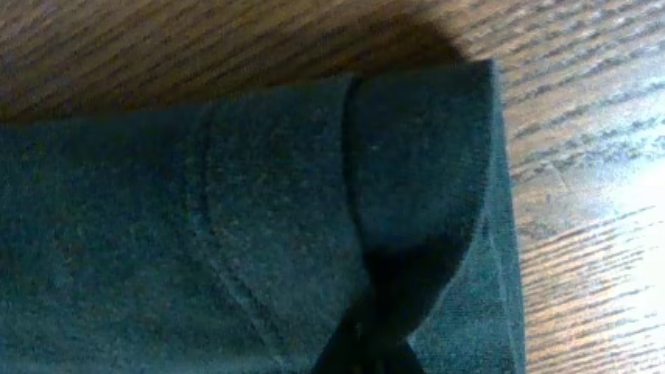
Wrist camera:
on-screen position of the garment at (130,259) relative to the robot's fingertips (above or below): Above
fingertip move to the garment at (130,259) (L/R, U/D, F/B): Left: 5 centimetres, up: 1 centimetre, forward: 1 centimetre
